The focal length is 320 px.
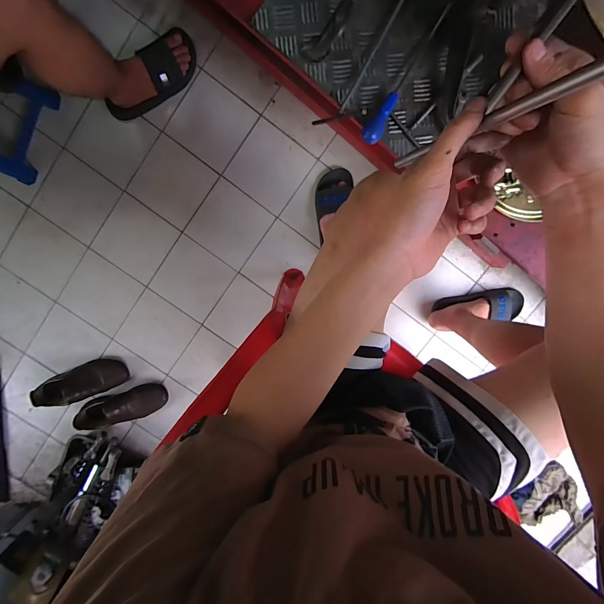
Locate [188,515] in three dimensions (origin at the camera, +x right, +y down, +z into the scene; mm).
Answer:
(-82, 154, 232)

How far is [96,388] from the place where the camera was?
966mm

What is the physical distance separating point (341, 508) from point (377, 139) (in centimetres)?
56.7

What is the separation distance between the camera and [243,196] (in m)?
0.929

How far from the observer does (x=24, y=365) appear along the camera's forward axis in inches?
40.02

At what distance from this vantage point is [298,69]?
579mm

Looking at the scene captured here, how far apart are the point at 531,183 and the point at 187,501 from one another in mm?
388

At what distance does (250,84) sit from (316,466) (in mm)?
966

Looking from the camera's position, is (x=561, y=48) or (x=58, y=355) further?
(x=58, y=355)

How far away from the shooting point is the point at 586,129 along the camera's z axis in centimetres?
23.3

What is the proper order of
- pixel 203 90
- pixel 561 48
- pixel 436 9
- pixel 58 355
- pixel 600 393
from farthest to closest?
pixel 58 355 → pixel 203 90 → pixel 436 9 → pixel 600 393 → pixel 561 48

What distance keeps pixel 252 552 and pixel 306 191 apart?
2.858ft

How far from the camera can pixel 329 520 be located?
244mm

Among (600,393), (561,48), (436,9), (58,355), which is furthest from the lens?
(58,355)

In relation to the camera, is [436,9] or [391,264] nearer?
[391,264]

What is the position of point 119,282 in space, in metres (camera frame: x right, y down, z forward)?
(-0.568, -0.060, 1.003)

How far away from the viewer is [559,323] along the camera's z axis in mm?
300

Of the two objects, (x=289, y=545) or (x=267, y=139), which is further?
(x=267, y=139)

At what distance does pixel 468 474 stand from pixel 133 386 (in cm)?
93.0

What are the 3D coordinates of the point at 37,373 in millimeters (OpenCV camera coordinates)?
(-847, 227, 1030)

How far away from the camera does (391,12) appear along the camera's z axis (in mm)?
575

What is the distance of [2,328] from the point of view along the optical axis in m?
0.999

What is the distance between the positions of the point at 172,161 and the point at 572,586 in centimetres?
106.1
